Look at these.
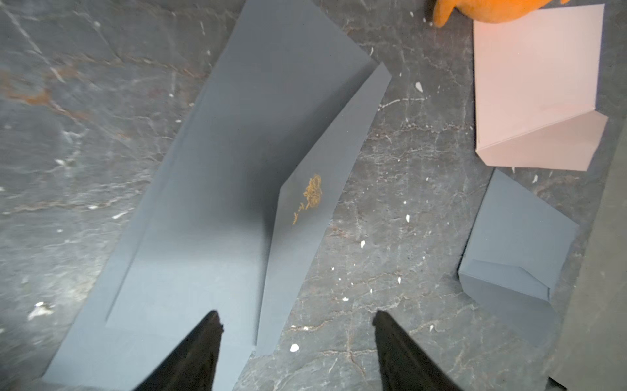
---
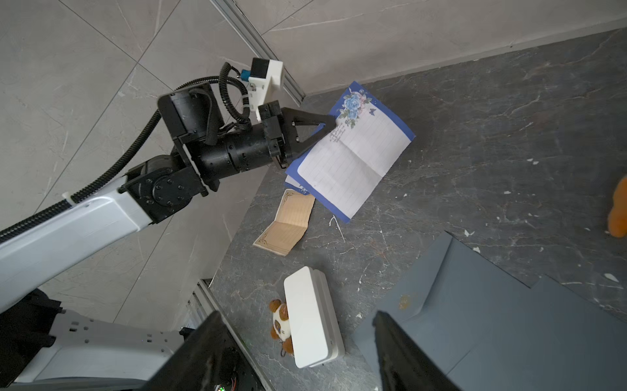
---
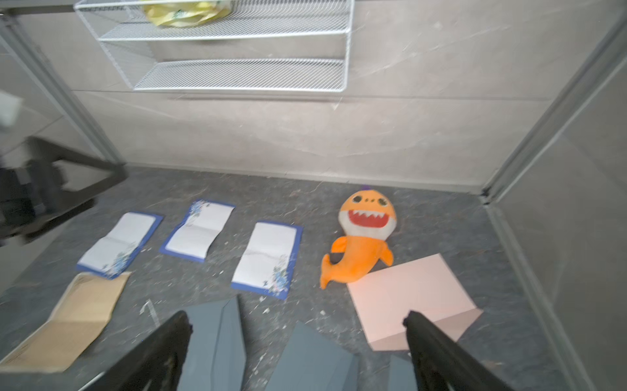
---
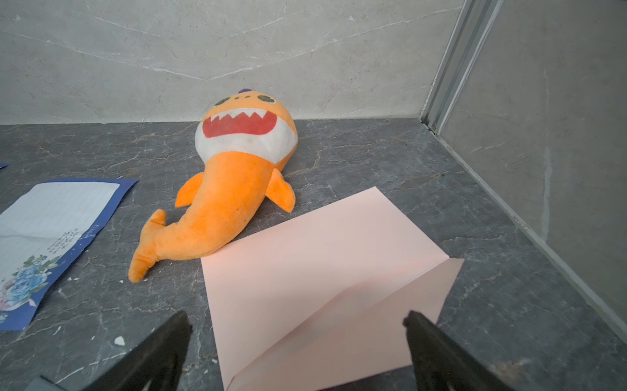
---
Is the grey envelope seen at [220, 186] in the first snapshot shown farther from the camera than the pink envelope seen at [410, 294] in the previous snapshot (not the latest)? no
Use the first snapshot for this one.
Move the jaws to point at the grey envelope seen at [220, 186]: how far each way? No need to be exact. left: 2 inches and up: 1 inch
